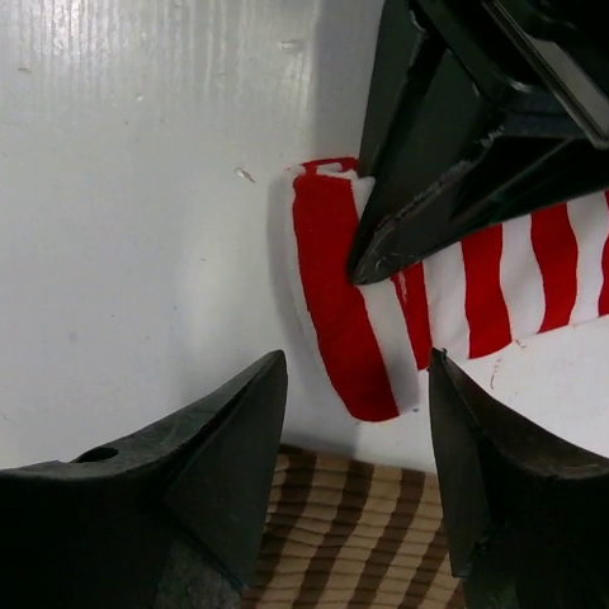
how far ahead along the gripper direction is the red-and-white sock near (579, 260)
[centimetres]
6.1
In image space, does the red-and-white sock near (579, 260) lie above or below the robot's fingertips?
above
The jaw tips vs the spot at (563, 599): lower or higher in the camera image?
higher
